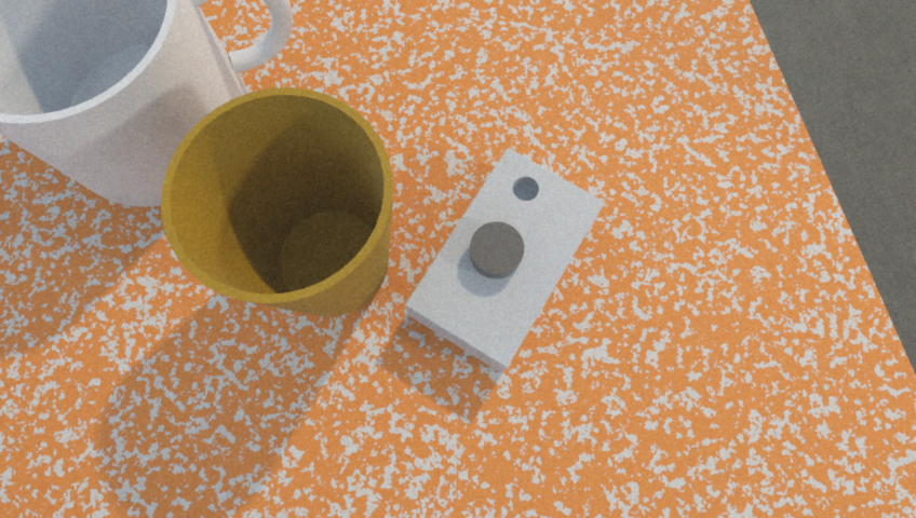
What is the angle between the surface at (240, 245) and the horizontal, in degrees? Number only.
82
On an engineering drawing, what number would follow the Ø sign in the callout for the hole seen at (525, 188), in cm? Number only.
1.2
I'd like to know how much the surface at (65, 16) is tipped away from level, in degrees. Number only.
89
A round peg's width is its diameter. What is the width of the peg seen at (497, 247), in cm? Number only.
2.3
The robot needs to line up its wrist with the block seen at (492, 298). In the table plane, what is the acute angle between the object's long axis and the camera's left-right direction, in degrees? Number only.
58
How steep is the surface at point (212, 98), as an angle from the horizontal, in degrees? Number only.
89
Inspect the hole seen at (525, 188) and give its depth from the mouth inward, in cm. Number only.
1.0
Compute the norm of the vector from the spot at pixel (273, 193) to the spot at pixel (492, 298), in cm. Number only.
10.6
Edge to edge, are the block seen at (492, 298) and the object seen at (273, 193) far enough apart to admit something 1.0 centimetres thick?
yes
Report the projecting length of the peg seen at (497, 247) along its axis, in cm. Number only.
0.9
